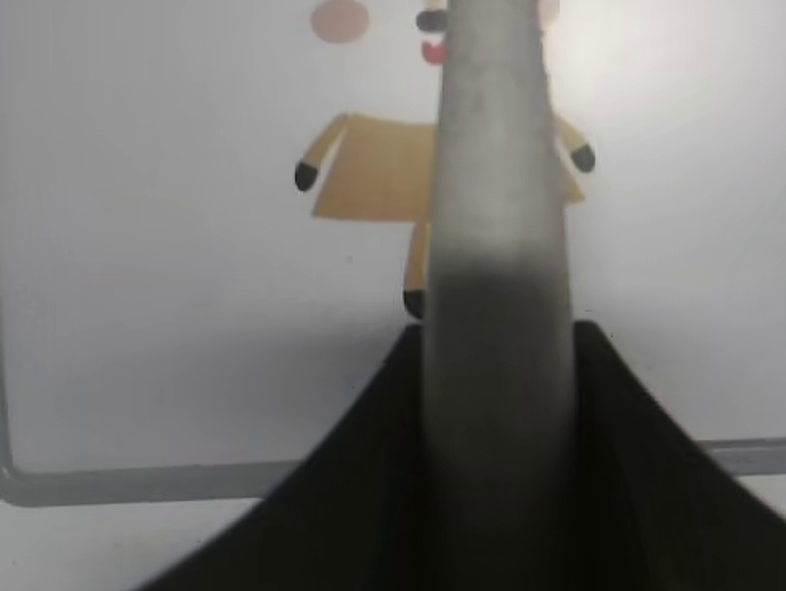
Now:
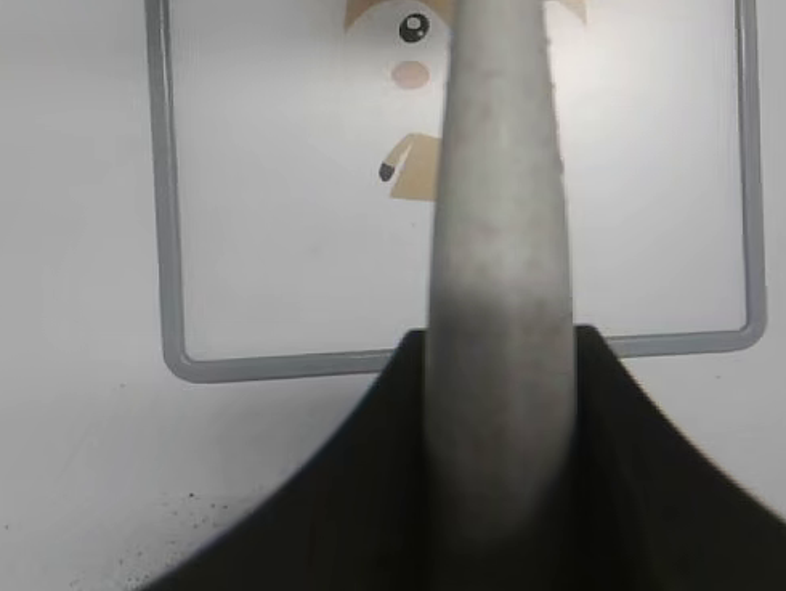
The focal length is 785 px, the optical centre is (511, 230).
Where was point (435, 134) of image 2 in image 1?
[382, 112]
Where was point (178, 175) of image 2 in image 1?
[2, 190]
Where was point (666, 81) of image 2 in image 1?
[773, 4]
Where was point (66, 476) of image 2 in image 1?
out of view
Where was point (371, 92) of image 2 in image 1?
[280, 48]
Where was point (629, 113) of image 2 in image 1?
[708, 63]
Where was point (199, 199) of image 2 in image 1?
[31, 226]
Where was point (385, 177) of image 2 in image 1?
[304, 184]
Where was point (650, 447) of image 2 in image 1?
on the gripper
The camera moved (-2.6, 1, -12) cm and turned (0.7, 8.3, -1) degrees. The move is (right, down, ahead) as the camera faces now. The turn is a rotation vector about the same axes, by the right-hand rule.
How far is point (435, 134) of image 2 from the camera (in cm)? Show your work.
Match in image 1: (382, 112)
Lens distortion: small
Corrected for the turn = (382, 112) rotated by (-0.7, -8.3, 1) degrees = (264, 115)
Disparity in x = 264 - 435 = -171 px
Pixels from centre = 264 - 511 = -247 px
Depth = (focal length * move right - pixels from centre * move ahead) / disparity = (785 * (-2.6) - (-247) * (-12)) / (-171) = (-2041 - 2964) / (-171) = -5005 / (-171) = 29.3 cm
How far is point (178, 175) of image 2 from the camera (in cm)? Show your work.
Match in image 1: (2, 190)
Lens distortion: small
Corrected for the turn = (2, 190) rotated by (-0.7, -8.3, 1) degrees = (-176, 185)
Disparity in x = -176 - 178 = -354 px
Pixels from centre = -176 - 511 = -687 px
Depth = (focal length * move right - pixels from centre * move ahead) / disparity = (785 * (-2.6) - (-687) * (-12)) / (-354) = (-2041 - 8244) / (-354) = -10285 / (-354) = 29.1 cm
